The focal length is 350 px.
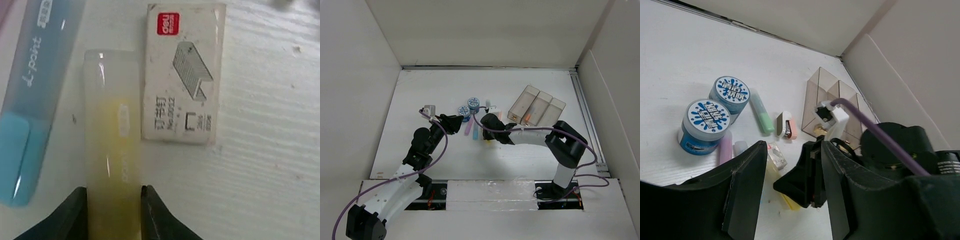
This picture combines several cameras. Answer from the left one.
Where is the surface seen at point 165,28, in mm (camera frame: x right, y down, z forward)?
(2, -36, 141)

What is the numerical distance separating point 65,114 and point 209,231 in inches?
3.45

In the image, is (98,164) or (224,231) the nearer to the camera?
(98,164)

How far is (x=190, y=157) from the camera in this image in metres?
0.160

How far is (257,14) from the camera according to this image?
0.498ft

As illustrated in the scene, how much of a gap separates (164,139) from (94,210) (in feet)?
0.135

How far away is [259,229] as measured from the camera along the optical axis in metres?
0.159

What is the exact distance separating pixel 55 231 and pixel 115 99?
0.063 meters

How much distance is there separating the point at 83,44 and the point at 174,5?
0.047 m

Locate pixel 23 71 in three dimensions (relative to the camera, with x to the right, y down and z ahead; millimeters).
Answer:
(-60, -21, 150)

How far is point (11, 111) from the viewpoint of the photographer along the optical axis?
5.92 inches

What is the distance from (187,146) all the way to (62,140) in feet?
0.197

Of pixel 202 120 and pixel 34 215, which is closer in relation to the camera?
pixel 202 120

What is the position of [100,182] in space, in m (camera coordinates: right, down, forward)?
(-0.024, 0.025, 0.139)

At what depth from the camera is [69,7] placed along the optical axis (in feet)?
0.500

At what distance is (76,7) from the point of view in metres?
0.155

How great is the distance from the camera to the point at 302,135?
0.154 m

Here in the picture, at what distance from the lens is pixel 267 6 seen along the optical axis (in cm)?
15.1

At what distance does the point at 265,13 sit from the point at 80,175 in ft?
0.359

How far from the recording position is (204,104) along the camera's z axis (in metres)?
0.142
